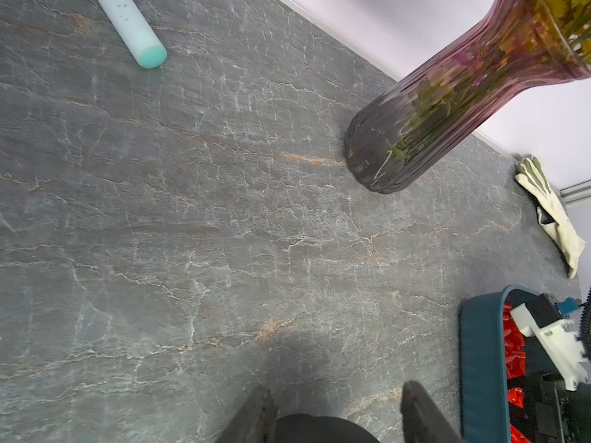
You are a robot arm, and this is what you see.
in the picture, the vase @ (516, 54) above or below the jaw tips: above
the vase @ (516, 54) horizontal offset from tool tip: right: 12.9cm
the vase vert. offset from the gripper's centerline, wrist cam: up: 10.9cm
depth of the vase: 19.7cm
